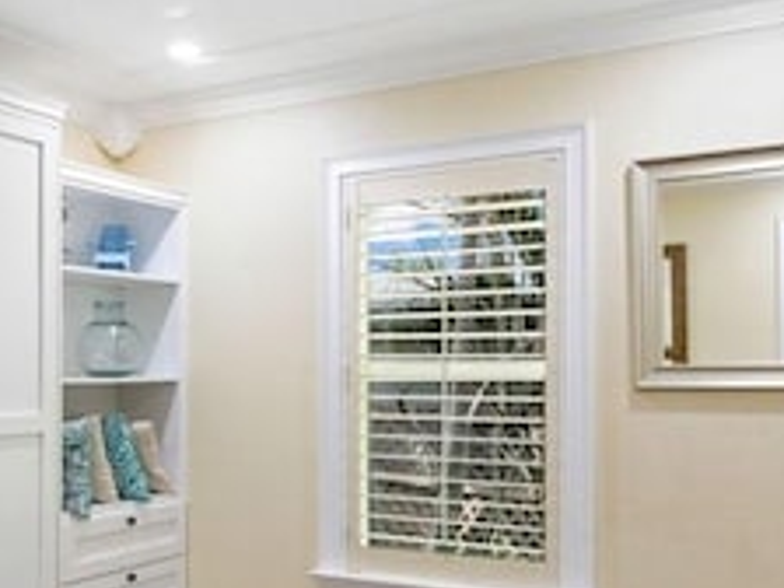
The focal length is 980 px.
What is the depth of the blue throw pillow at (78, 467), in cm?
382.8
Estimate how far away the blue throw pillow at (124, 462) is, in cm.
415.2
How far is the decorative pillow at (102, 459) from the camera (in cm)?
400.0
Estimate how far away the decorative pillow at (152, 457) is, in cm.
428.7
